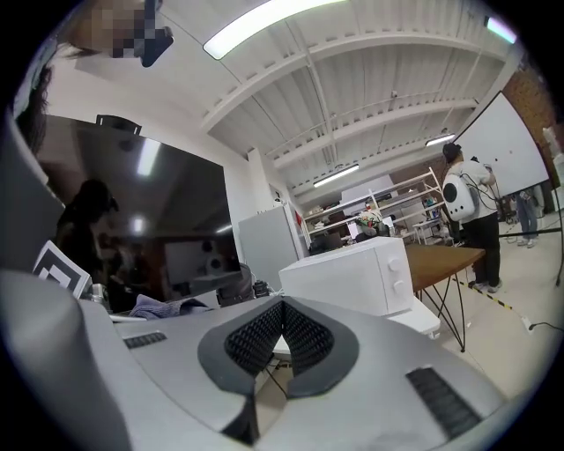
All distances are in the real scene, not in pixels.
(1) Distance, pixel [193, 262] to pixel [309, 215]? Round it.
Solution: 343 centimetres
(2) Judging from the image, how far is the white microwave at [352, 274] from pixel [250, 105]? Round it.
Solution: 207 centimetres
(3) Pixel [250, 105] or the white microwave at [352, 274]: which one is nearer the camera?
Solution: the white microwave at [352, 274]
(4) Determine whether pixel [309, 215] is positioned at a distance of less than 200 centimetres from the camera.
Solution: no
